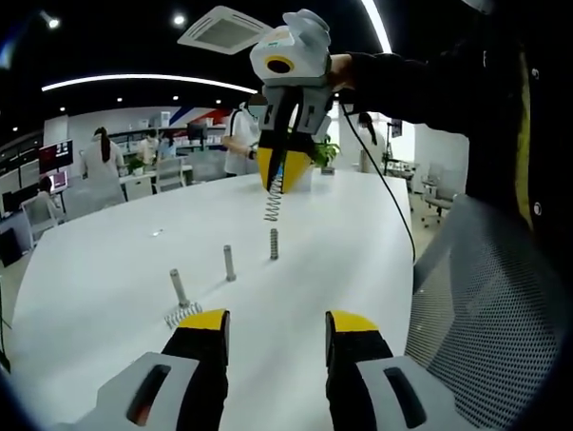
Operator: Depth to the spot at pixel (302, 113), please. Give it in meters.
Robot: Looks like 0.197 m.
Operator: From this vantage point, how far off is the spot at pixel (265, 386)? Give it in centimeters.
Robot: Depth: 13.5 cm.
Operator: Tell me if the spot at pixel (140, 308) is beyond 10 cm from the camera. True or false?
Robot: True
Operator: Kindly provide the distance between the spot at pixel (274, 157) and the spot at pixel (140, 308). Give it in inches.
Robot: Somewhere around 10.9 in.
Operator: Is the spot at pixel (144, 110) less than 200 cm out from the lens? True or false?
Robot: False
